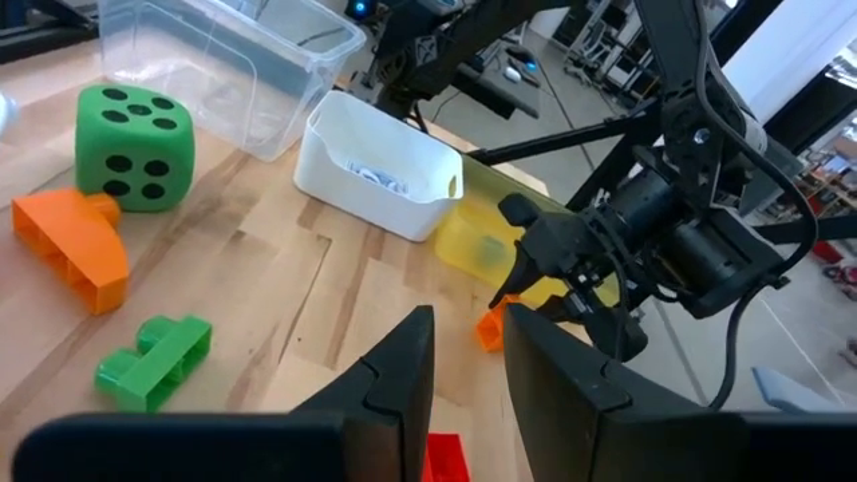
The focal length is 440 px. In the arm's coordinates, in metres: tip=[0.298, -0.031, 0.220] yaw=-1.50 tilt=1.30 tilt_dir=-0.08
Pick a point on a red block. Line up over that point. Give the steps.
Red block: at (449, 459)
Spot straight below the gripper: below the picture
Offset right in the picture: about 0.110 m
Offset up in the picture: about 0.077 m
Picture right, in the arm's axes = (cos(yaw), sin(yaw)) = (cos(-1.50), sin(-1.50)) = (0.071, -0.997)
Picture up, in the arm's axes = (-sin(yaw), cos(yaw)) = (0.997, 0.071)
Move = offset right * picture right + offset up * picture up = 0.110 * (0.071, -0.997) + 0.077 * (0.997, 0.071) = (0.085, -0.104) m
Goal = tip + move = (0.298, -0.031) + (0.085, -0.104) = (0.383, -0.135) m
Distance to move = sqrt(0.085^2 + (-0.104)^2) = 0.134 m
Lined up already (within 0.02 m)? 0.134 >= 0.02, so no
